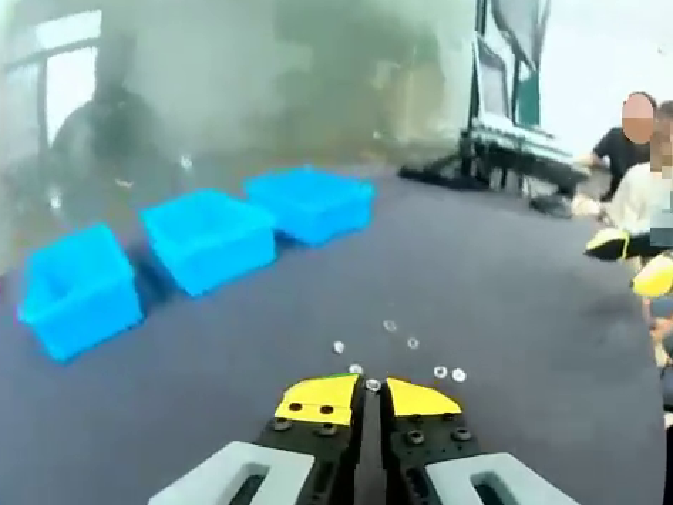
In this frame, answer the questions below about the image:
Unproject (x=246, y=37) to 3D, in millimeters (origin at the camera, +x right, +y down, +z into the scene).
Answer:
(-188, -408, 458)

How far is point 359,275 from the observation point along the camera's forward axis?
31.4 cm

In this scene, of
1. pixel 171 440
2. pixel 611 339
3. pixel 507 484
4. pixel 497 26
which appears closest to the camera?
pixel 507 484

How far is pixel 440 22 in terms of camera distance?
811 mm

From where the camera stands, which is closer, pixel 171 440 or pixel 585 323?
pixel 171 440

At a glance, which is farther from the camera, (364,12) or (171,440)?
(364,12)

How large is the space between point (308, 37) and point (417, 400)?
0.705 metres

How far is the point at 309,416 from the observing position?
7.7 cm

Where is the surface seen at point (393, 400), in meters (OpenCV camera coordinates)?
(0.017, 0.046, 0.085)

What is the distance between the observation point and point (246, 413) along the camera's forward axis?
16.5 cm

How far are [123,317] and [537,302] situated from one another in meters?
0.400

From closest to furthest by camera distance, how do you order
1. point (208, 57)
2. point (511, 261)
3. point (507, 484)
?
point (507, 484) → point (511, 261) → point (208, 57)

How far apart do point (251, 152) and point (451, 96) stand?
2.877 ft

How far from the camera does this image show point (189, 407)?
0.163 meters

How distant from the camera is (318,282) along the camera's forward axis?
0.991 ft

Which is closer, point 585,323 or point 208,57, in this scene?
point 585,323

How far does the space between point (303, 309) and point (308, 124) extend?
523 mm

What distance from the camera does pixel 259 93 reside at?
537 mm

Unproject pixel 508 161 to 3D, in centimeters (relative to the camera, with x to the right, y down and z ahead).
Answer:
(41.5, -22.5, 62.8)

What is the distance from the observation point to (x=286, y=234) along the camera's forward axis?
398 millimetres

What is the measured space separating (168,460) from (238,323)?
0.133 m

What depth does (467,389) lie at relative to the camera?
178 mm

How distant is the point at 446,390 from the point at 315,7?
74.2cm
